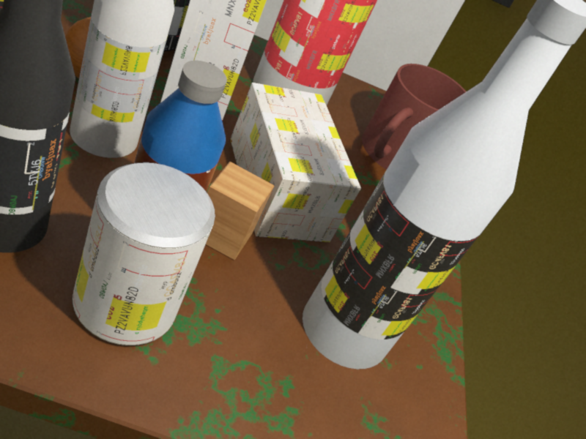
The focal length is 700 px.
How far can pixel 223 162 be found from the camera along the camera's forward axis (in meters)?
0.660

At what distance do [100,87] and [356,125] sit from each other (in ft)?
1.069

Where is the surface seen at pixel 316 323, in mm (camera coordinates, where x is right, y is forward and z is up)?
(18, 535, -80)

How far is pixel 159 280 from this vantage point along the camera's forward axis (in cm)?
43.4

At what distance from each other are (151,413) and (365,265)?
0.565ft

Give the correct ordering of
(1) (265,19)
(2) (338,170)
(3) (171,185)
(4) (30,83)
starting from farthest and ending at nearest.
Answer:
(1) (265,19)
(2) (338,170)
(3) (171,185)
(4) (30,83)

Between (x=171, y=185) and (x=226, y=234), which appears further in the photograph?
(x=226, y=234)

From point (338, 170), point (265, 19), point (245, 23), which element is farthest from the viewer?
point (265, 19)

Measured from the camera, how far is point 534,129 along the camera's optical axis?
2.405m

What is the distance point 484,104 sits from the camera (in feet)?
1.334

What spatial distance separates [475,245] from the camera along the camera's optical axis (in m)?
1.800

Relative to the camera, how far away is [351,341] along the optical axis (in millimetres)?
518

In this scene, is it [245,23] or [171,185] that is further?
[245,23]

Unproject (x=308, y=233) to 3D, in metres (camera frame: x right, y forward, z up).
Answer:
(0.014, 0.618, -0.013)

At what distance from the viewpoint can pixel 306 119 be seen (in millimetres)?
633

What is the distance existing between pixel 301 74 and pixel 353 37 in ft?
0.214

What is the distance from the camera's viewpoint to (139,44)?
1.754 ft

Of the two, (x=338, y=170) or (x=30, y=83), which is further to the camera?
(x=338, y=170)

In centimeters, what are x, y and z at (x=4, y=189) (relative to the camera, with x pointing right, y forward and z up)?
(-19.0, 45.7, 1.9)

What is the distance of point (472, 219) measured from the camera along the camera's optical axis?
43.3 cm

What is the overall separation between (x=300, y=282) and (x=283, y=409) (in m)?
0.125

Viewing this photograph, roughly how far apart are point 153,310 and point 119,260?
5.1 centimetres

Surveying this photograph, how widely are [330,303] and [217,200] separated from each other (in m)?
0.120
